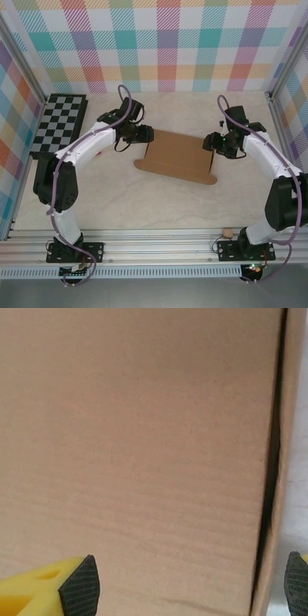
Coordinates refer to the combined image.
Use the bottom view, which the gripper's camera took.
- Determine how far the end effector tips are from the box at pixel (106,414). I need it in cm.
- Approx. 11.0 centimeters.
